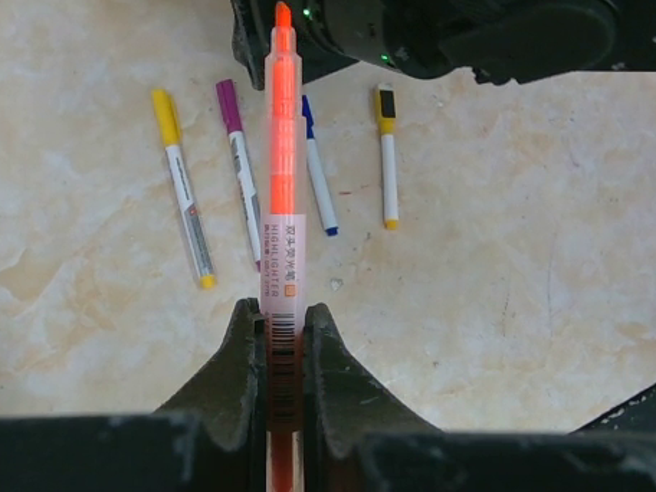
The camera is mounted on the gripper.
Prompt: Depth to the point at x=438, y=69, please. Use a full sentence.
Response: Measured from the camera, the point at x=438, y=69 is 243 mm away.

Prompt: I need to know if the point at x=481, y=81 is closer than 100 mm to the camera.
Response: no

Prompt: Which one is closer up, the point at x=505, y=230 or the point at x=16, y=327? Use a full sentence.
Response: Between the point at x=505, y=230 and the point at x=16, y=327, the lens is nearest to the point at x=16, y=327.

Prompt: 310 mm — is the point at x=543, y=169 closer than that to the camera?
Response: no

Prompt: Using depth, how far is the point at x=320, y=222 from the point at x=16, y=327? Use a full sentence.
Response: The actual distance between the point at x=320, y=222 and the point at x=16, y=327 is close to 208 mm.

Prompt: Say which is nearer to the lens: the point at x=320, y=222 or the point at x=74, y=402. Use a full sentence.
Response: Between the point at x=74, y=402 and the point at x=320, y=222, the nearer to the camera turns out to be the point at x=74, y=402.

